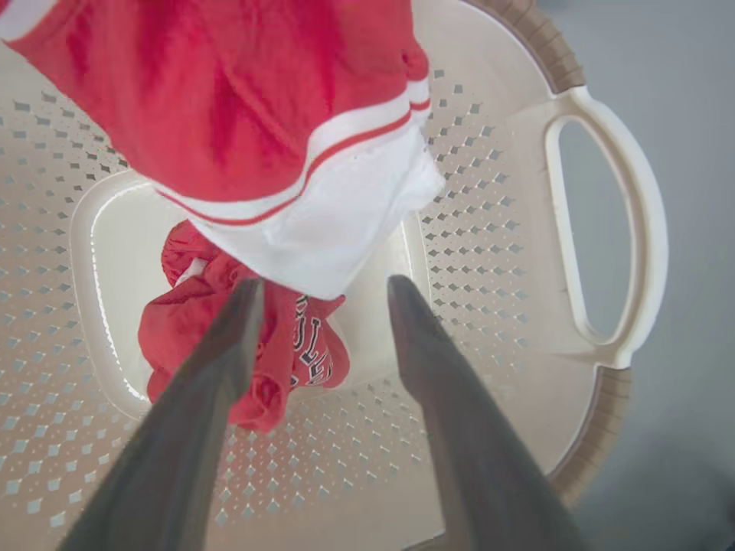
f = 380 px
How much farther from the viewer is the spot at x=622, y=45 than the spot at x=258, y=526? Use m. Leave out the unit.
0.168
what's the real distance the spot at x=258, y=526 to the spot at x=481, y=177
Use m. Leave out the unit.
0.219
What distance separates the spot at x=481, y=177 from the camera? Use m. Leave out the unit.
0.223
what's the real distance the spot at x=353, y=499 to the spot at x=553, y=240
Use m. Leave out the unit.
0.163
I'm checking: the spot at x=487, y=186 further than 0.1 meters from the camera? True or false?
True.
